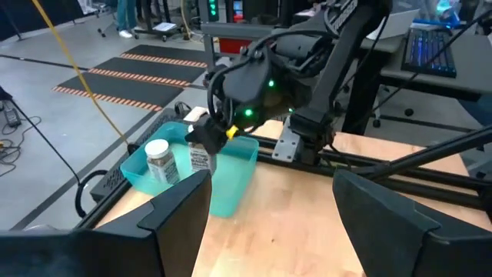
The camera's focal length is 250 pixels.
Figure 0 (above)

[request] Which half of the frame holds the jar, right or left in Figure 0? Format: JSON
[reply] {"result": "left"}
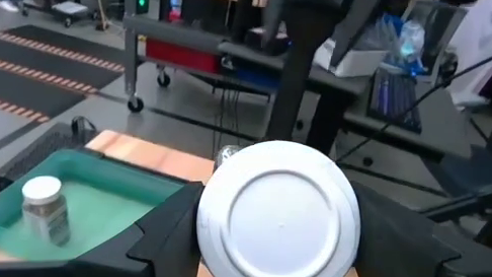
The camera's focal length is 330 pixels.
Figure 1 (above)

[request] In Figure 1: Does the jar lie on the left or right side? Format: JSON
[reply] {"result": "left"}
